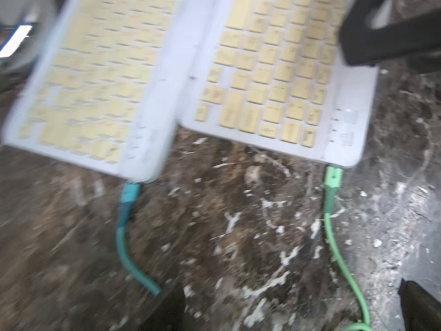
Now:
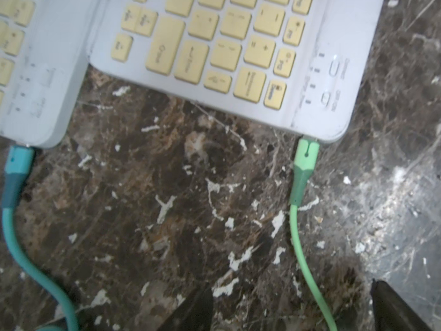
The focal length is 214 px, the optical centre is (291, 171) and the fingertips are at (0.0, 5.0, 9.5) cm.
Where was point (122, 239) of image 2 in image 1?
[202, 246]
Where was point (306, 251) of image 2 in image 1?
[339, 248]
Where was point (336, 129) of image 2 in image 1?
[353, 159]
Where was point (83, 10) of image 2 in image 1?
[176, 90]
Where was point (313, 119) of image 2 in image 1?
[336, 152]
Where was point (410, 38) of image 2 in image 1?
[399, 93]
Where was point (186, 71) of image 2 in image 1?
[246, 125]
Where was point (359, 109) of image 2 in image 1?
[368, 143]
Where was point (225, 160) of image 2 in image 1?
[274, 185]
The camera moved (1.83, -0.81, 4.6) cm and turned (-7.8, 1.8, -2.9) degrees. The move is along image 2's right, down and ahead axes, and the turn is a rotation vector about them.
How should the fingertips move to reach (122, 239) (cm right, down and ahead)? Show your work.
In image 1: (202, 246)
Lens distortion: small
Without the rotation = (202, 246) rotated by (7.8, -1.8, 2.9) degrees = (194, 211)
Shift in x = 194 - 122 = 72 px
Pixels from centre = 194 - 291 = -97 px
Depth = (focal length · move right - pixels from centre · move ahead) / shift = (214 · 1.83 - (-97) · 4.6) / 72 = (391.62 - (-446.2)) / 72 = 837.82 / 72 = 11.6 cm
Right of the camera ≈ -9.1 cm
Down from the camera ≈ 3.5 cm
From the fingertips = (right, down, depth) - fingertips = (-9.1, 3.5, 11.6) - (0.0, 5.0, 9.5) = (-9.1, -1.5, 2.1) cm
Is that point where the fingertips would close? no
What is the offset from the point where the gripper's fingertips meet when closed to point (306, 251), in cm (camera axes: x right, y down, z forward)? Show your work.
In image 1: (339, 248)
Lens distortion: small
Without the rotation = (339, 248) rotated by (7.8, -1.8, 2.9) degrees = (327, 218)
Shift in y = 218 - 251 = -33 px
Pixels from centre = 218 - 171 = 47 px
Depth = (focal length · move down - pixels from centre · move ahead) / shift = (214 · (-0.81) - 47 · 4.6) / (-33) = (-173.34 - 216.2) / (-33) = -389.54 / (-33) = 11.8 cm
Right of the camera ≈ 0.8 cm
Down from the camera ≈ 4.1 cm
From the fingertips = (right, down, depth) - fingertips = (0.8, 4.1, 11.8) - (0.0, 5.0, 9.5) = (0.8, -0.9, 2.3) cm
Is that point where the fingertips would close? no
